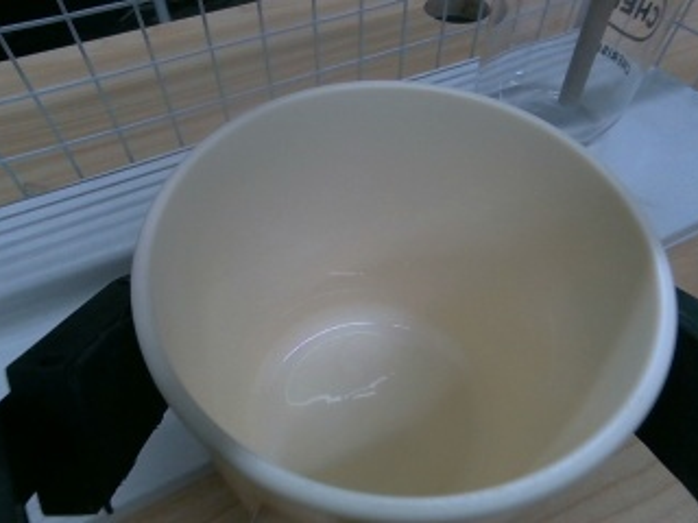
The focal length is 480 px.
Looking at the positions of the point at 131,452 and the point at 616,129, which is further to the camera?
the point at 616,129

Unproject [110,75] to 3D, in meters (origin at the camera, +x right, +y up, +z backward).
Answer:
(-0.100, 0.078, -0.195)

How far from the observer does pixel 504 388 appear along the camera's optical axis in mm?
112

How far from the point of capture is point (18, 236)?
19.9 cm

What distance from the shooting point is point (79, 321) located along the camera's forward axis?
7.1 centimetres

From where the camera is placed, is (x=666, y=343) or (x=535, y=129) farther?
(x=535, y=129)

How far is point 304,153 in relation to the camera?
10.0 centimetres

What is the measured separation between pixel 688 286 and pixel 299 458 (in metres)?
0.183

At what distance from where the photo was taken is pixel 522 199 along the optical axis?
100mm

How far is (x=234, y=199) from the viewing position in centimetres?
9.4

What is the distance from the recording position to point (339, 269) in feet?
0.439

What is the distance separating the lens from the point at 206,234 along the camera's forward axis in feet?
0.293

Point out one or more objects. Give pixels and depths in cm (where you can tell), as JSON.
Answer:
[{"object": "cream paper cup", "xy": [395, 295], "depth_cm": 14.2}, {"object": "clear glass", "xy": [579, 66]}]

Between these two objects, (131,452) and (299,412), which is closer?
(131,452)

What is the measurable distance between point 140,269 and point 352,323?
0.278ft

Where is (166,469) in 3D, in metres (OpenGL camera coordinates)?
(-0.056, -0.064, -0.144)

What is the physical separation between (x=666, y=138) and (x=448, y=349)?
0.185m

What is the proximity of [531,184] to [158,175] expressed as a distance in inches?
7.08
